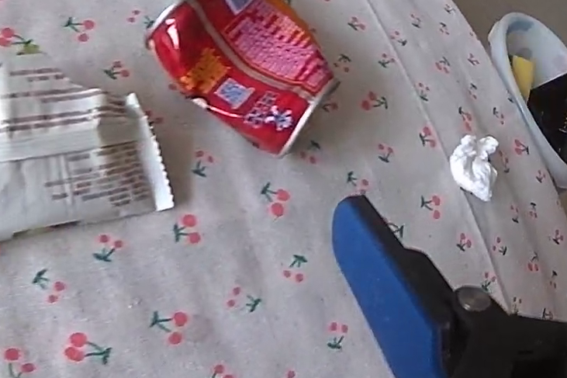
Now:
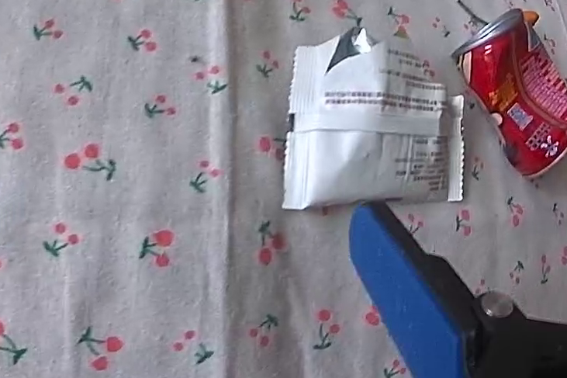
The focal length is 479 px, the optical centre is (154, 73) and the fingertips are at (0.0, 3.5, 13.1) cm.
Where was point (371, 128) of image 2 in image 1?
[2, 158]
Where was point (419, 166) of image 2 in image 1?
[85, 184]
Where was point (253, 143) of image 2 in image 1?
out of view
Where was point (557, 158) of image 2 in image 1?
[297, 128]
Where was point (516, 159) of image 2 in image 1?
[253, 140]
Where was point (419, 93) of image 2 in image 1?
[64, 106]
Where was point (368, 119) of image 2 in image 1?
out of view
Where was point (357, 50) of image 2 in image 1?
out of view
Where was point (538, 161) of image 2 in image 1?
[275, 136]
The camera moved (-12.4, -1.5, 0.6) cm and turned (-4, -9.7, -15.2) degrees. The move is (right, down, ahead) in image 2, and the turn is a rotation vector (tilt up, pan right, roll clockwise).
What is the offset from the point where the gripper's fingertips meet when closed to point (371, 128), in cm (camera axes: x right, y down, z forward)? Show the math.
Same point in image 1: (2, 158)
Lens distortion: too large to triangulate
Depth: about 18.3 cm
Right of the camera: about 9.0 cm
Down from the camera: about 2.3 cm
From the fingertips = (right, down, depth) - fingertips = (9.0, 2.3, 18.3) - (0.0, 3.5, 13.1) = (9.0, -1.2, 5.2) cm
Between the fingers? no
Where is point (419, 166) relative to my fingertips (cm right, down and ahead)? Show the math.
Same point in image 1: (85, 184)
Lens distortion: too large to triangulate
Depth: about 18.8 cm
Right of the camera: about 11.9 cm
Down from the camera: about 4.2 cm
From the fingertips = (right, down, depth) - fingertips = (11.9, 4.2, 18.8) - (0.0, 3.5, 13.1) = (11.9, 0.7, 5.7) cm
Between the fingers? no
